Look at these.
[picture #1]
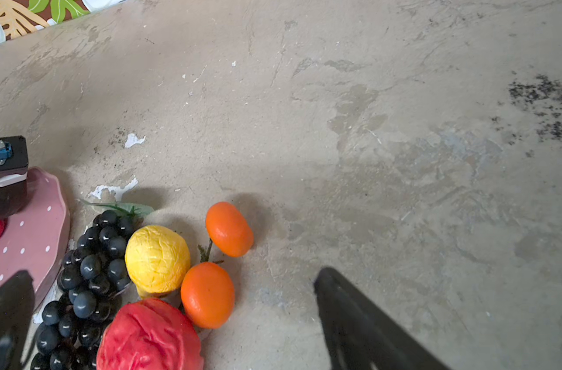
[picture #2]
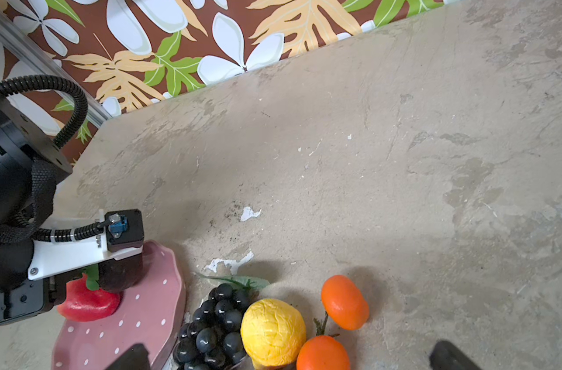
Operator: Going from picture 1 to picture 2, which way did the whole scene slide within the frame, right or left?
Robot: right
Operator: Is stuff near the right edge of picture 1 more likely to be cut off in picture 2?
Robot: yes
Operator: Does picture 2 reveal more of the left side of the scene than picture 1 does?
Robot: yes
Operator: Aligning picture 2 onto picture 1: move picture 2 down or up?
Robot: up
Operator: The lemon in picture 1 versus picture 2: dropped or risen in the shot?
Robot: risen
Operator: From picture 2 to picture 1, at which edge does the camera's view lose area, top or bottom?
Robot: top
